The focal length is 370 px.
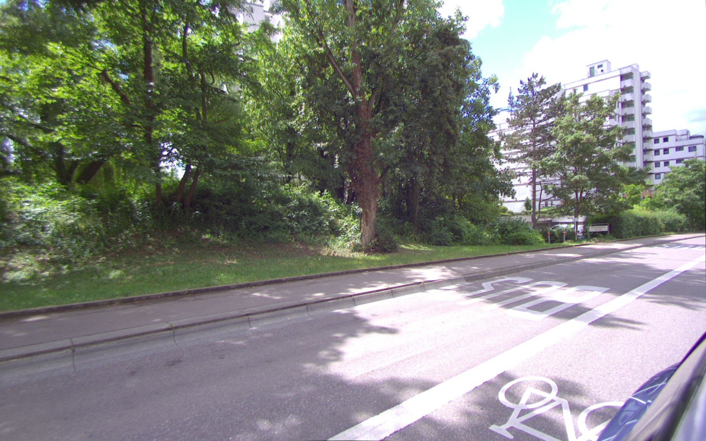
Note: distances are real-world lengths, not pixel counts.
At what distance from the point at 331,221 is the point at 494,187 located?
13.6 m

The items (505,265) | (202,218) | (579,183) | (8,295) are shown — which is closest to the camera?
(8,295)

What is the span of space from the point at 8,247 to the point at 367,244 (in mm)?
10231

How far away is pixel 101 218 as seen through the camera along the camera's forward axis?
38.0 ft

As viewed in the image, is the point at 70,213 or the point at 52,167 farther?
the point at 52,167

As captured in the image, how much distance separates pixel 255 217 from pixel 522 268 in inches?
357

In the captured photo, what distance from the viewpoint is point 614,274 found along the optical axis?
9.62 metres

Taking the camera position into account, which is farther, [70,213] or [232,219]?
[232,219]

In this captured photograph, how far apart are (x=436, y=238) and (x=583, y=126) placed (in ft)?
43.5

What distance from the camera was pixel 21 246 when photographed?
30.7 ft

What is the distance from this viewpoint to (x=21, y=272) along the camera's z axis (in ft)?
27.3

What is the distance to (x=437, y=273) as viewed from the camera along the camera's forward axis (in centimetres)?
890

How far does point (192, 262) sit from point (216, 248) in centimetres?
169

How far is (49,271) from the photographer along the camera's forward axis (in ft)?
28.2

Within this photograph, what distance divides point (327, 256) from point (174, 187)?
21.8 ft

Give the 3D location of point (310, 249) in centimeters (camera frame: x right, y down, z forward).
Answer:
(-135, 116, 1309)

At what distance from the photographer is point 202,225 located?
1315 centimetres

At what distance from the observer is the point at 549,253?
14.2 m

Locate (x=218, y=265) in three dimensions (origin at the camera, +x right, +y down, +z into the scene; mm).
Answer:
(-3479, 1285, 9824)

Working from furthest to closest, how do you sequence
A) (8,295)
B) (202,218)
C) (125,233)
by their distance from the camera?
(202,218), (125,233), (8,295)

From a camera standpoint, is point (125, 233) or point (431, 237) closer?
point (125, 233)

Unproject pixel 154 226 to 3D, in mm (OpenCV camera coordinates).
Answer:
(-6332, 306, 11954)

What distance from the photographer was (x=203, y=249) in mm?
11359
